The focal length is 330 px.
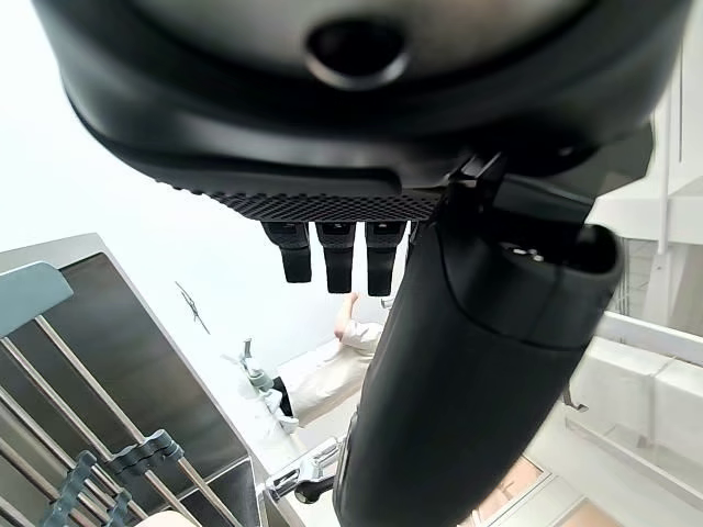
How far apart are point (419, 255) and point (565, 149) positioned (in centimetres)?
3.2

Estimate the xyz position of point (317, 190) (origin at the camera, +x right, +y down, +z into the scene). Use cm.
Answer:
(-1.0, -1.9, 7.2)

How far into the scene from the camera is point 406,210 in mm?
83

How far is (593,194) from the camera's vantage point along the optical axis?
6.3 cm

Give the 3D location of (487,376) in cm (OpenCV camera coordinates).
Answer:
(2.4, 2.0, 6.7)

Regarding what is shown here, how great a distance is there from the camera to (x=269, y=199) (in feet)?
0.25

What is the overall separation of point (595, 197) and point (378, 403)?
2.59 inches

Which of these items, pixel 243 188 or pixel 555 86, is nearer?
pixel 555 86

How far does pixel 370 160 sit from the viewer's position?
2.39 inches

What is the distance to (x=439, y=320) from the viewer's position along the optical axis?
0.07m

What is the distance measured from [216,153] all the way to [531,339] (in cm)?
6.7

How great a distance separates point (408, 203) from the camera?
7.9 cm

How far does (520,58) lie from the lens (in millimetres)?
48

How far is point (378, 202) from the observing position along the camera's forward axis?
0.08m

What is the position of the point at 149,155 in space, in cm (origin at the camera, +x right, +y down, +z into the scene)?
(-4.0, -2.2, 6.1)

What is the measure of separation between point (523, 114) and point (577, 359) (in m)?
0.05

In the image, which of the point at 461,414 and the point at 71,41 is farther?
the point at 461,414

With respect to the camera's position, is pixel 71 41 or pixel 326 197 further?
pixel 326 197

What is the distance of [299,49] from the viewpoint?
48mm

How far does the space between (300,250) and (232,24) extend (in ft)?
0.35
